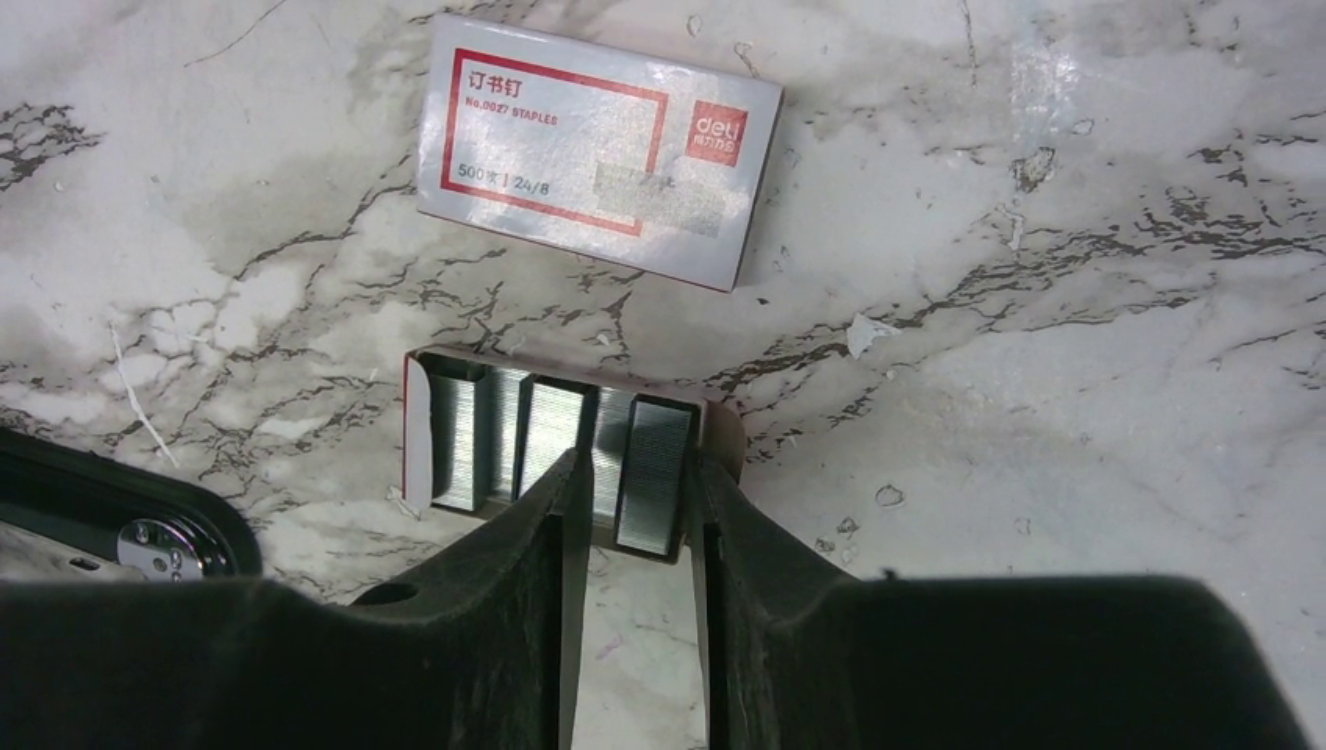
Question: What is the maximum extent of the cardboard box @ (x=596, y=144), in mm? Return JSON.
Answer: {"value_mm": 67}

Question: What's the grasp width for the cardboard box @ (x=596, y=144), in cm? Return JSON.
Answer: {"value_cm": 3.8}

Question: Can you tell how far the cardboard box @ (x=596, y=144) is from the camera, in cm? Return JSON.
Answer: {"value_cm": 13.0}

